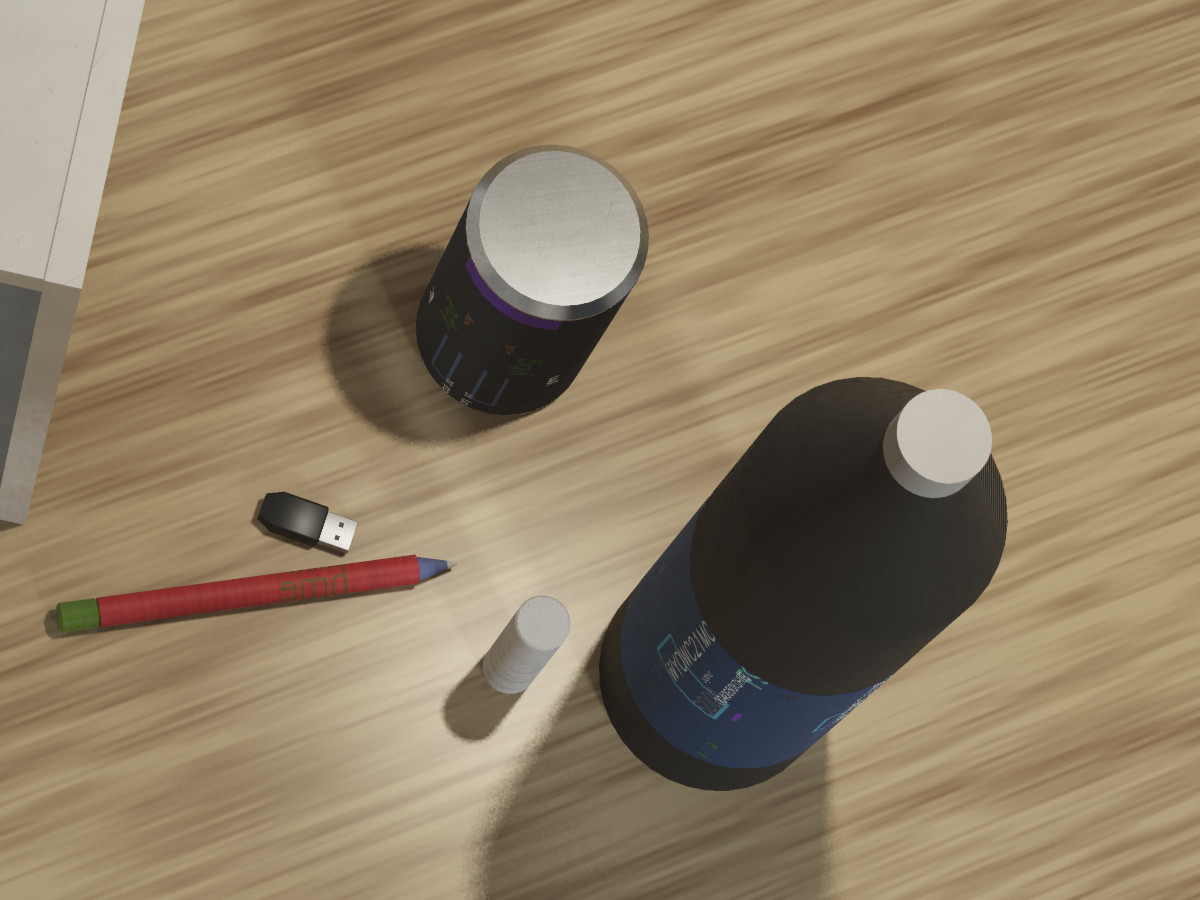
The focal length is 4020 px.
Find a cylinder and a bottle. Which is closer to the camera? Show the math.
Cylinder: at (526, 644), depth ~ 143.0 cm
Bottle: at (805, 580), depth ~ 127.1 cm
Compare the depths: 127.1 < 143.0
Answer: bottle
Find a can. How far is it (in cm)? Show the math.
Pixel: (531, 279)
Opposite edges: (450, 240), (611, 321)
Apparent size = sqrt((611 - 450)**2 + (321 - 240)**2) = 180 px
Actual size ~ 6.4 cm
Distance = focal length * actual size / apparent size = 4020 * 6.4 / 180 = 142.9 cm
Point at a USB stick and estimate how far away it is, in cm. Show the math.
Pixel: (306, 521)
Opposite edges: (262, 506), (352, 537)
Apparent size = sqrt((352 - 262)**2 + (537 - 506)**2) = 95 px
Actual size ~ 3.5 cm
Distance = focal length * actual size / apparent size = 4020 * 3.5 / 95 = 148.1 cm
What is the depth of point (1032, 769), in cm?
152.6
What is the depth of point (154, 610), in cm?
146.6
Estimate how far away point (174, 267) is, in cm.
151.6
